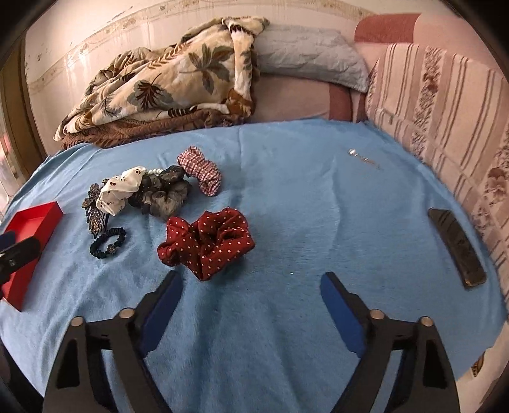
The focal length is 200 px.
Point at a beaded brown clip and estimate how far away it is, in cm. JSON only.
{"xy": [95, 209], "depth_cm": 22.5}
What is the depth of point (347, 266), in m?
0.18
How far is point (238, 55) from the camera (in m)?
0.37
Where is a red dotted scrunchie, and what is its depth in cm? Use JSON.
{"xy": [207, 241], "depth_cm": 18.9}
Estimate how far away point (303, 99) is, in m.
0.51
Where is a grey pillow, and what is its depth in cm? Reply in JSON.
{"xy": [308, 60], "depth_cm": 40.3}
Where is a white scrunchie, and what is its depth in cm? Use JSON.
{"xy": [119, 189], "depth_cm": 19.9}
